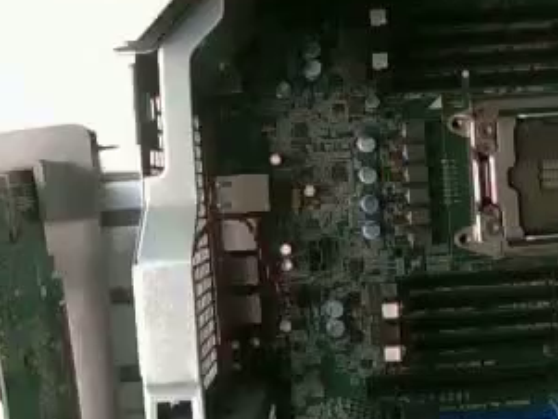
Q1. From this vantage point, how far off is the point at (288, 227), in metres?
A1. About 0.355 m.

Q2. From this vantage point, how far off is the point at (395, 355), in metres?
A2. About 0.334 m.

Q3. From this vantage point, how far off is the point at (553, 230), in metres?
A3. About 0.342 m.

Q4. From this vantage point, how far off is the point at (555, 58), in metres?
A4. About 0.340 m.

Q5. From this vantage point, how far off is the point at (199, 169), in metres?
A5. About 0.227 m.

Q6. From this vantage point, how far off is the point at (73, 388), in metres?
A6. About 0.364 m.

